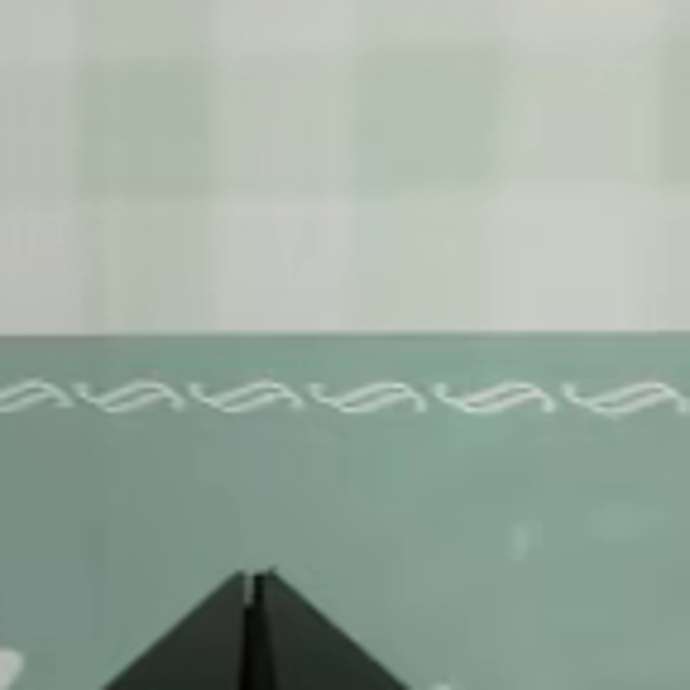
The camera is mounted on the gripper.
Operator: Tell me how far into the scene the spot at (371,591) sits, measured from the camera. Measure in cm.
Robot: Approximately 33.6 centimetres
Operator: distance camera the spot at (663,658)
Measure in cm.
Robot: Approximately 33.1 centimetres
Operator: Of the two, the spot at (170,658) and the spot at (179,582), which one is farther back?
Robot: The spot at (179,582)
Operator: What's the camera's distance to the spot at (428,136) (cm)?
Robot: Approximately 31.4 centimetres
